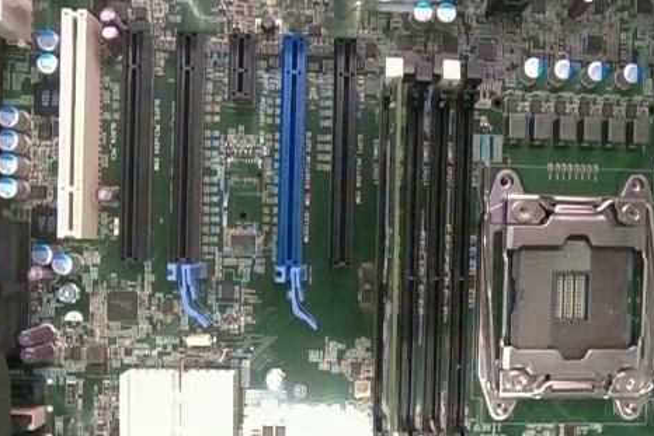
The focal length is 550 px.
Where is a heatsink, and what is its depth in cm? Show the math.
Position in the image: (178, 428)
Opposite edges: (119, 425), (236, 425)
Apparent span = 236 - 119 = 117 px
True span ≈ 4.4 cm
Depth = focal length · true span / apparent span = 550 · 4.4 / 117 = 20.7 cm
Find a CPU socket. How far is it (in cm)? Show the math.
Position in the image: (571, 320)
Opposite edges: (574, 196), (574, 397)
Apparent span = 397 - 196 = 201 px
True span ≈ 8.3 cm
Depth = focal length · true span / apparent span = 550 · 8.3 / 201 = 22.7 cm
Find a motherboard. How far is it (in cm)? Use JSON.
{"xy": [418, 182], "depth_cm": 22.5}
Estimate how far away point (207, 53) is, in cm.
22.1
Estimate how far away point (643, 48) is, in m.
0.231
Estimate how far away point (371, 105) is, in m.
0.225
